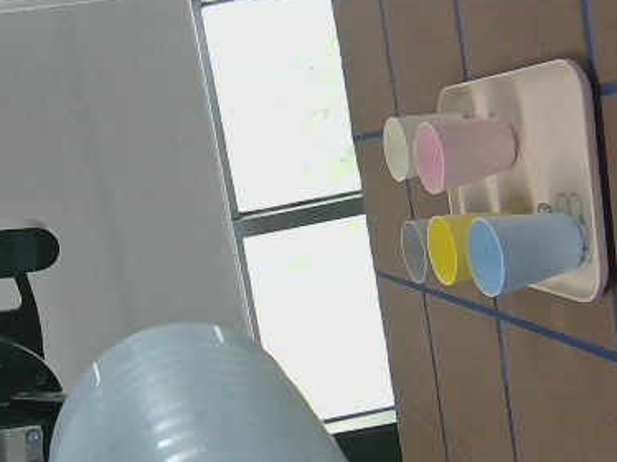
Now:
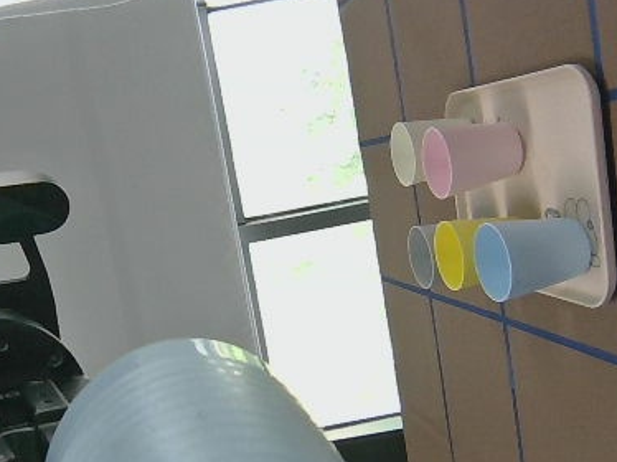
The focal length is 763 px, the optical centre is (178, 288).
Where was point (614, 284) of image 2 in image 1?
[605, 279]
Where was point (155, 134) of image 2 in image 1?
[149, 129]
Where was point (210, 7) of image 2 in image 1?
[204, 1]
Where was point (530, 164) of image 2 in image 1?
[522, 159]
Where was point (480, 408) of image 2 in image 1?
[474, 402]
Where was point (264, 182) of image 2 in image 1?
[260, 176]
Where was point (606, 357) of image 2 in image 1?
[598, 351]
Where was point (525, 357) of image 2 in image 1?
[518, 351]
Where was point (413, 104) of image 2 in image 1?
[406, 99]
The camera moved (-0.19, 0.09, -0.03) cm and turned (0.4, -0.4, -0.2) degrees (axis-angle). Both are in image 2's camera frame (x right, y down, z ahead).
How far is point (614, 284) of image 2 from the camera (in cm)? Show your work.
Match in image 1: (605, 279)
Lens distortion: small
Without the rotation = (605, 279) rotated by (-0.4, 0.4, 0.2) degrees = (612, 286)
Disparity in x = 612 - 614 = -2 px, too small to triangulate
Depth by eye ≈ 67.9 cm
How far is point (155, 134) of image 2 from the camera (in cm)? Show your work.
Match in image 1: (149, 129)
Lens distortion: small
Without the rotation = (149, 129) rotated by (-0.4, 0.4, 0.2) degrees = (155, 134)
Disparity in x = 155 - 155 = 0 px, too small to triangulate
Depth by eye ≈ 229.6 cm
